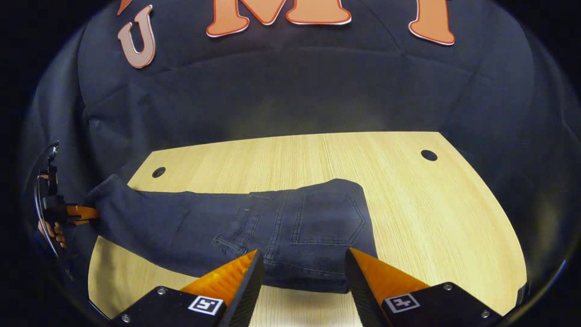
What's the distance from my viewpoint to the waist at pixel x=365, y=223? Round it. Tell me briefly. Roughly 15 cm.
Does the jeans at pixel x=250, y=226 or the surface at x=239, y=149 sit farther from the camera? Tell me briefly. the surface at x=239, y=149
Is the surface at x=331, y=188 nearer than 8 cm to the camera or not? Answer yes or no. no
